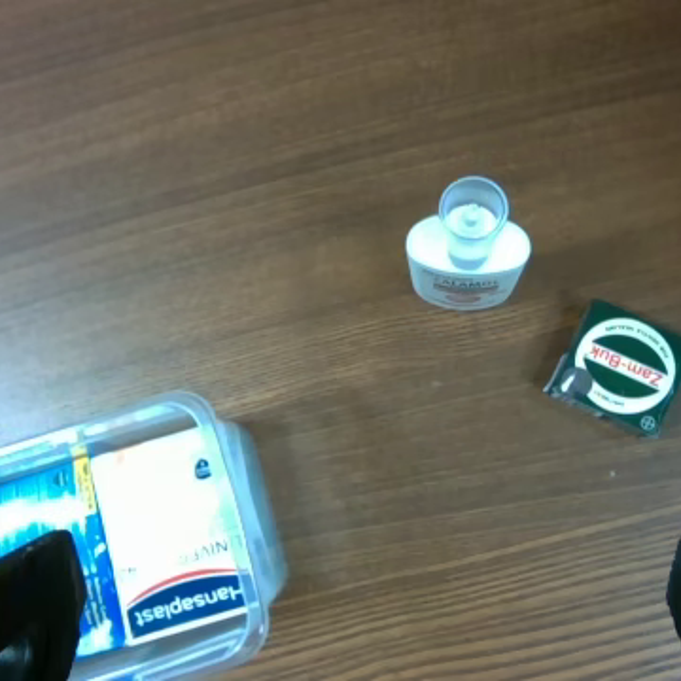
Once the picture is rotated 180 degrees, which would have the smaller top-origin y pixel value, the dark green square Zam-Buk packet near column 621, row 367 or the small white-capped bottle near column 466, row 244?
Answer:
The dark green square Zam-Buk packet
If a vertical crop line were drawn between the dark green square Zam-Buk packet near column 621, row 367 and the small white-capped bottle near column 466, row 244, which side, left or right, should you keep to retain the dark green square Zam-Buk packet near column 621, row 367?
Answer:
Right
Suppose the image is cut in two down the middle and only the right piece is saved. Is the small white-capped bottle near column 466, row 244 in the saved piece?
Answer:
Yes
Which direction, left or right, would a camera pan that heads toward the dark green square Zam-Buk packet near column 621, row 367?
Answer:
Right
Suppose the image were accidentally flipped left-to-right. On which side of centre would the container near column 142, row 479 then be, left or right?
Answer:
Right
